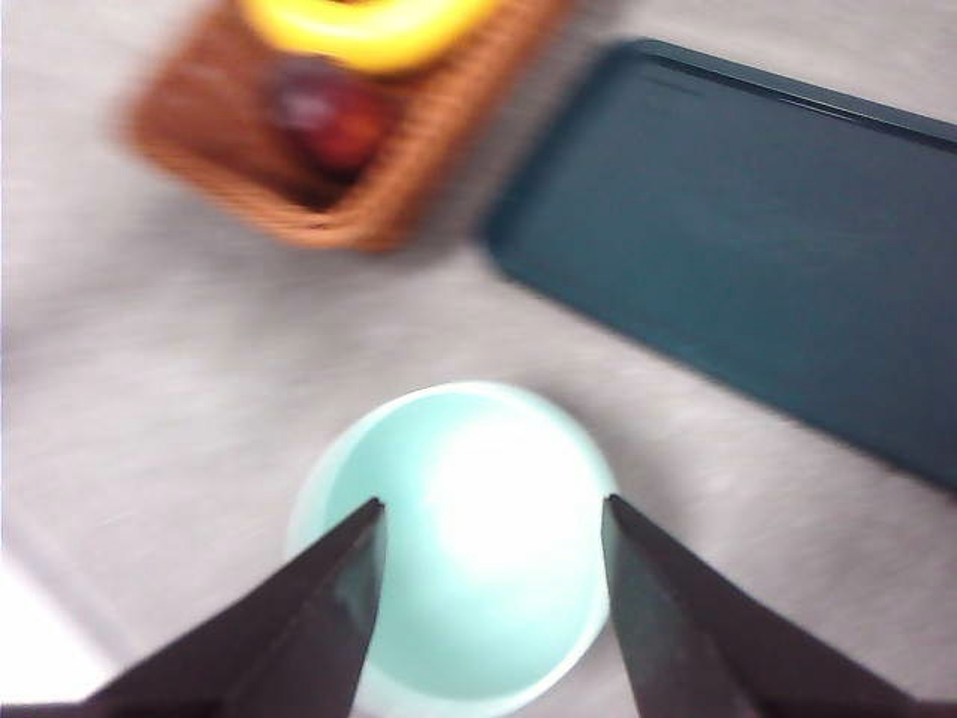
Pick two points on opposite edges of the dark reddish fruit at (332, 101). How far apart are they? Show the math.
Physical size: about 4.5 cm
Edges: (302, 148), (351, 72)
Size in the image = sqrt((351 - 302)^2 + (148 - 72)^2) = 90 px
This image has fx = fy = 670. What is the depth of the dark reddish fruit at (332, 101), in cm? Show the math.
Distance from the camera = focal length * physical size / size in the image = 670 * 4.5 / 90 = 33.5 cm
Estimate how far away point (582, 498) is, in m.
0.292
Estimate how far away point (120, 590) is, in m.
0.332
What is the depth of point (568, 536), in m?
0.287
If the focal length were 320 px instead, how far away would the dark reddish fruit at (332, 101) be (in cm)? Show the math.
Distance from the camera = focal length * physical size / size in the image = 320 * 4.5 / 90 = 16.0 cm
